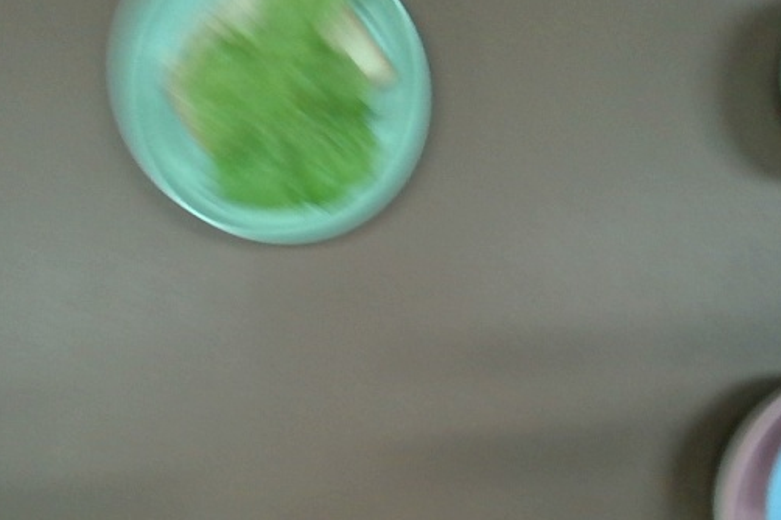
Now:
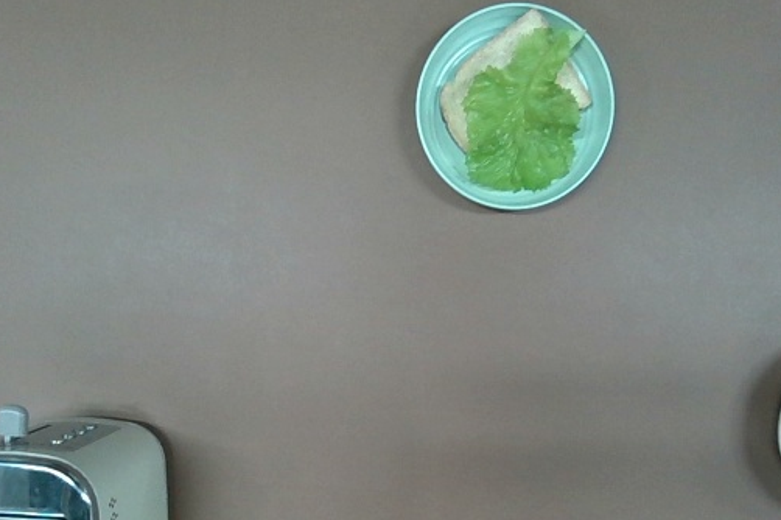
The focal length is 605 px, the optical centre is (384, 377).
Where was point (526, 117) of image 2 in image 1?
[295, 102]
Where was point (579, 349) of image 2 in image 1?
[428, 431]
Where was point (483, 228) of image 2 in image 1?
[263, 271]
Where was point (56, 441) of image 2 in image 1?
out of view
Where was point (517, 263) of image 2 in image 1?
[321, 318]
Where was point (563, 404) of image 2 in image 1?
[416, 511]
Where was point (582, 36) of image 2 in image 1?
out of view
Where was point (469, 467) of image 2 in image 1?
out of view
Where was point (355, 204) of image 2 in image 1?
[65, 255]
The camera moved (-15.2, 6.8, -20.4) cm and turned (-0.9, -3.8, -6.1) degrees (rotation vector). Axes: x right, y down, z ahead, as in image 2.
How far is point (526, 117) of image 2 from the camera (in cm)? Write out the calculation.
Same point in image 1: (295, 102)
Lens distortion: small
With the camera's turn undone = (295, 102) rotated by (0.9, 3.8, 6.1) degrees = (365, 86)
Disparity in x = 365 - 526 = -161 px
Pixels from centre = 365 - 384 = -19 px
Depth = (focal length × move right - pixels from centre × move ahead) / disparity = (605 × (-15.2) - (-19) × (-20.4)) / (-161) = (-9196 - 387.6) / (-161) = -9583.6 / (-161) = 59.5 cm
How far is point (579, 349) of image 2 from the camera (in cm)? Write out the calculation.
Same point in image 1: (428, 431)
Lens distortion: small
With the camera's turn undone = (428, 431) rotated by (0.9, 3.8, 6.1) degrees = (463, 428)
Disparity in x = 463 - 579 = -116 px
Pixels from centre = 463 - 384 = 79 px
Depth = (focal length × move right - pixels from centre × move ahead) / disparity = (605 × (-15.2) - 79 × (-20.4)) / (-116) = (-9196 - (-1611.6)) / (-116) = -7584.4 / (-116) = 65.4 cm
